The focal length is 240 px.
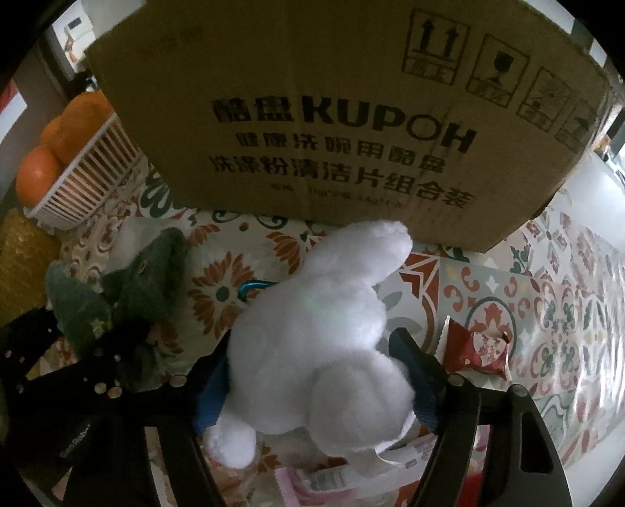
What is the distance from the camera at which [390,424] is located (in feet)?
0.200

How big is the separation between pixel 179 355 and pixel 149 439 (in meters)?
0.081

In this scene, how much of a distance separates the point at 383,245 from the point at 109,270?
8.87 inches

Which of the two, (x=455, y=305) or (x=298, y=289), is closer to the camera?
(x=298, y=289)

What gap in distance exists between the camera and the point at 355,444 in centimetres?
6.1

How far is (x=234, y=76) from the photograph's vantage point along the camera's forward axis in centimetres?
6.1

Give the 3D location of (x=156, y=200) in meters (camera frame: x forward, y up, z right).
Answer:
(0.181, 0.063, -0.147)

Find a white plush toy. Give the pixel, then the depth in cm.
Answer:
(320,343), 7.8 cm

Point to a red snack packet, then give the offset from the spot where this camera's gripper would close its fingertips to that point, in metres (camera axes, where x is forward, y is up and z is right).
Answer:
(481, 343), offset (-0.019, -0.007, 0.094)

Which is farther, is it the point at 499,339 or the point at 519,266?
the point at 519,266

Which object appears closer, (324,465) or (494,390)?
(494,390)

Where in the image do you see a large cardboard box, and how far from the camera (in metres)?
(332,116), 0.075 metres

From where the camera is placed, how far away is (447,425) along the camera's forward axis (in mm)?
48

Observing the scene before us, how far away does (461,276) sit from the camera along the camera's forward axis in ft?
0.469

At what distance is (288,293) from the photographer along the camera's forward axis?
0.297 feet

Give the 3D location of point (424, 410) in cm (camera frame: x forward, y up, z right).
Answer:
(6.4, -4.7, 3.6)

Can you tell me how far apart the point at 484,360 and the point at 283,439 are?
0.415ft

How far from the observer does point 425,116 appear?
64mm

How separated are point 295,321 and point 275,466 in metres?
0.107

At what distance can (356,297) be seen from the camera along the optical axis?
3.55 inches

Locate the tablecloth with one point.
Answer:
[566, 312]
